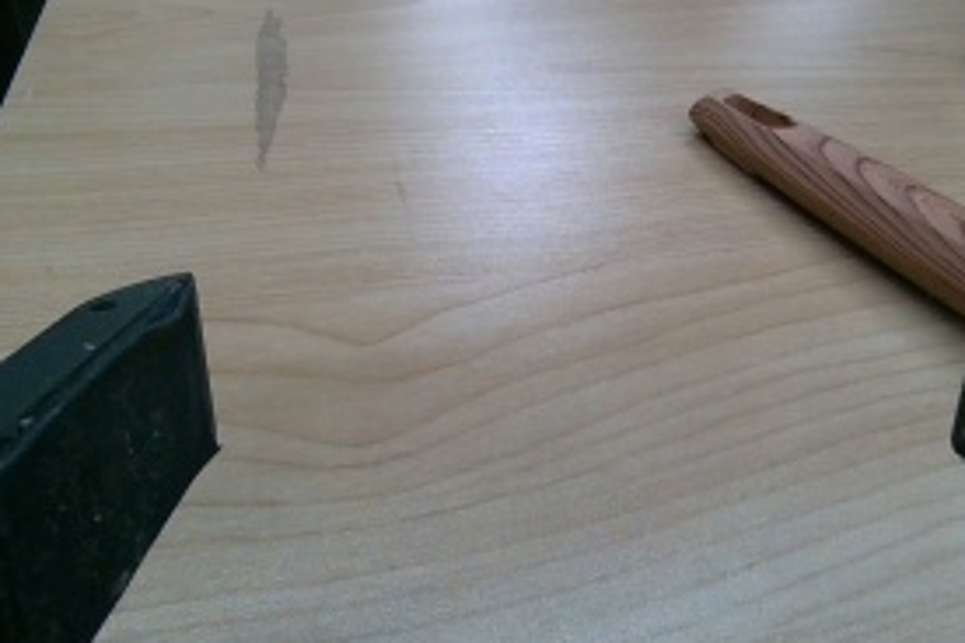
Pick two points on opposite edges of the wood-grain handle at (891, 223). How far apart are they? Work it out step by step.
Physical size ≈ 2.0 cm
Edge pixels: (874, 254), (915, 181)
Size in the image = √((915 − 874)² + (254 − 181)²) = 84 px
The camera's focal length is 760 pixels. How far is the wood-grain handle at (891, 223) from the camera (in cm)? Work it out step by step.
Depth = focal length × physical size ÷ size in the image = 760 × 2.0 ÷ 84 = 18.1 cm
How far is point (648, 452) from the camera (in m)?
0.144
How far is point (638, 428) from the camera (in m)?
0.147
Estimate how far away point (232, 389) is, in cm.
14.9
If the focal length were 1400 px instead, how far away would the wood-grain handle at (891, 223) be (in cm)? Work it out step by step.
Depth = focal length × physical size ÷ size in the image = 1400 × 2.0 ÷ 84 = 33.3 cm
